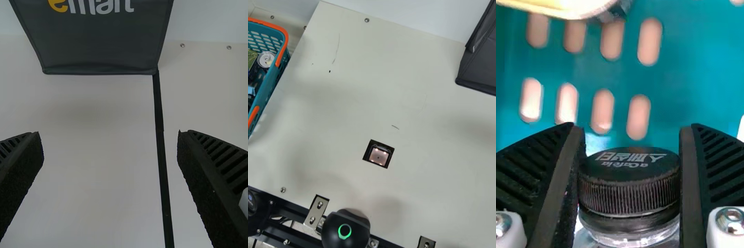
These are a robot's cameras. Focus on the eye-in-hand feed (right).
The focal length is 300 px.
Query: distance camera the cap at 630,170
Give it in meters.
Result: 0.109 m
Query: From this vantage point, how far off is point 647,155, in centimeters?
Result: 12.0 cm
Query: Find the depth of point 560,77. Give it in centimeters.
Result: 14.7 cm
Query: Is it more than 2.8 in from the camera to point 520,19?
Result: yes
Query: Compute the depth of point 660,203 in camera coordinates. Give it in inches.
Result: 4.1 in
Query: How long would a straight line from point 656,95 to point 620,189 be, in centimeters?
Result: 5.9 cm
